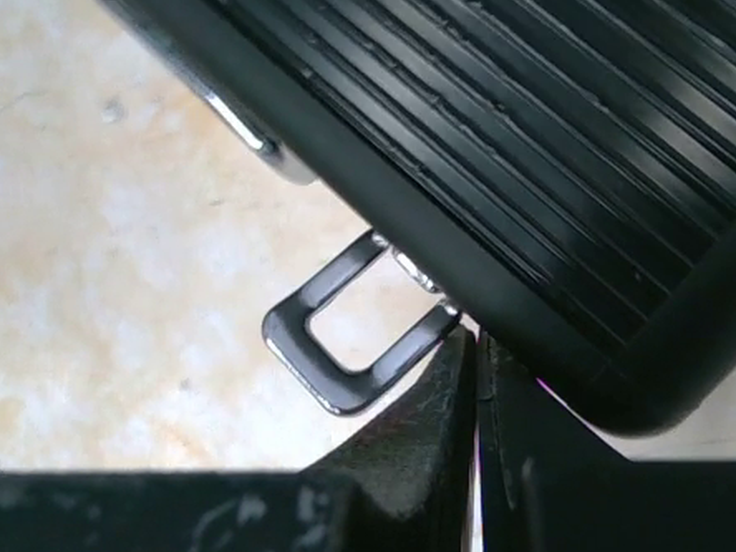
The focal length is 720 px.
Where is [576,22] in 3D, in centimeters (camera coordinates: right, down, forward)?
(3.8, -4.6, 12.5)

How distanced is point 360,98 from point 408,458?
0.075 meters

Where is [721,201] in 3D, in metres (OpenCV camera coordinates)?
(0.059, -0.012, 0.111)

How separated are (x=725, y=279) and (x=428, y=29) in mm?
71

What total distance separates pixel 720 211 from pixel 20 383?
10.79 inches

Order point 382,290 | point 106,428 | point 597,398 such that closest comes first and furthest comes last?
point 597,398, point 382,290, point 106,428

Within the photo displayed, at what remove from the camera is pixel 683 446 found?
0.160m

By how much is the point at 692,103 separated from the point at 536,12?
0.111 feet

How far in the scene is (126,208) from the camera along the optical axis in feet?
0.809

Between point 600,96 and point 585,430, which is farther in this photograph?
point 600,96

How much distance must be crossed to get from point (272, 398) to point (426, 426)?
0.145 metres

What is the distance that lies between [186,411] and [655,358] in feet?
0.595

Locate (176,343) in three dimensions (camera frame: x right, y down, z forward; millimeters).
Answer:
(-60, 22, 249)

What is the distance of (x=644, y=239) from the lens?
4.54 inches

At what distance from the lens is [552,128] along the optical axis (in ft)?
0.407

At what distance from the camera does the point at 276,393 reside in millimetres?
229

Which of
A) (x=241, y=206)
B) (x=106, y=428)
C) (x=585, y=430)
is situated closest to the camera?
(x=585, y=430)

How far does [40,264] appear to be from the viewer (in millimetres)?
279

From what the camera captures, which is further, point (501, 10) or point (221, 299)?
point (221, 299)

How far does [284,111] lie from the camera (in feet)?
0.442

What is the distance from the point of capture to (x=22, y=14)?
0.252 m

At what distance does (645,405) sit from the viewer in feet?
0.359
